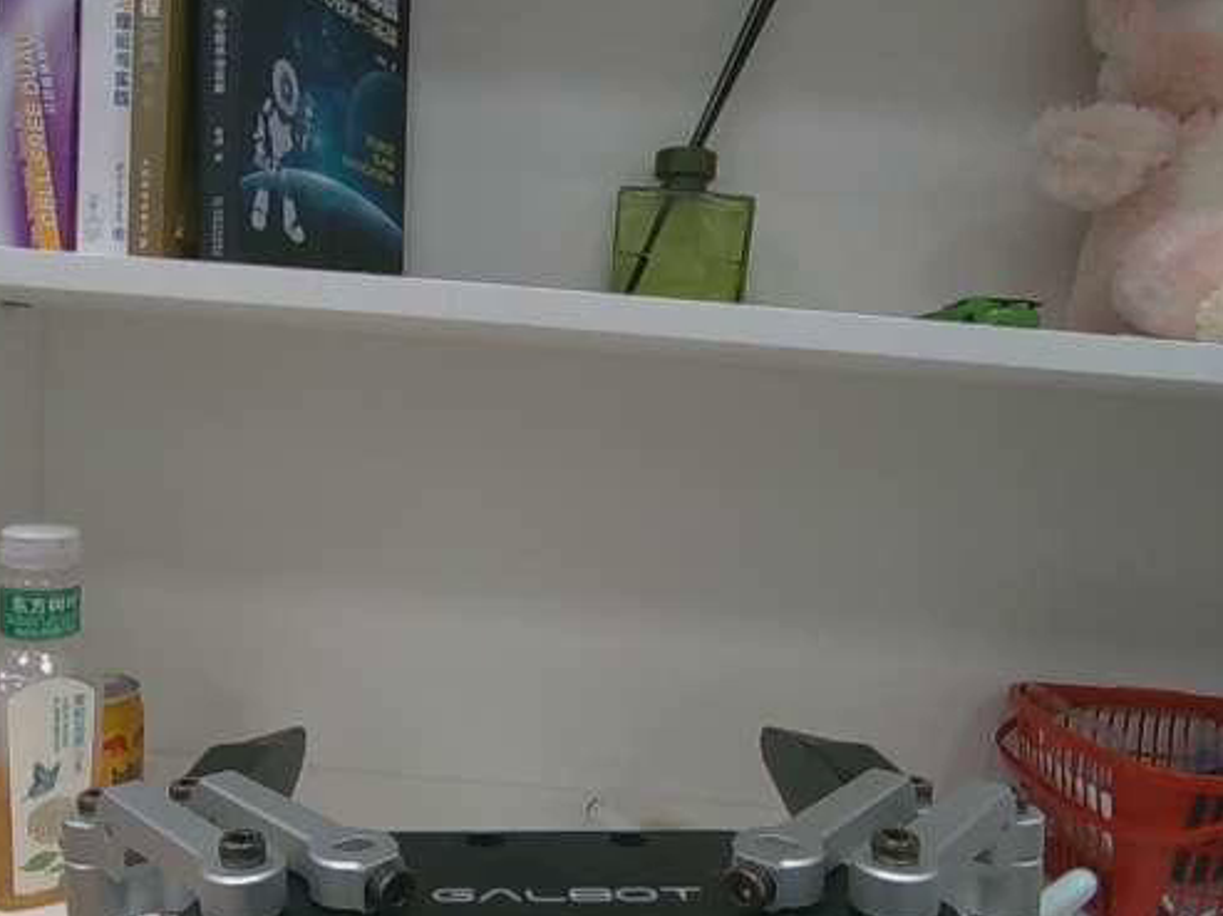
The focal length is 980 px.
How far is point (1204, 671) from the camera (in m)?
0.710
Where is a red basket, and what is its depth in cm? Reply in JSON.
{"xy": [1117, 763], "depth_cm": 52.7}
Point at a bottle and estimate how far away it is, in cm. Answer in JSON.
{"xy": [38, 758], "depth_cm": 50.8}
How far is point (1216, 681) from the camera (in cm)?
71.1
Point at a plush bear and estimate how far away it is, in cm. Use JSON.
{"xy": [1167, 160], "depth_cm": 56.9}
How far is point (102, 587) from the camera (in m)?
0.704
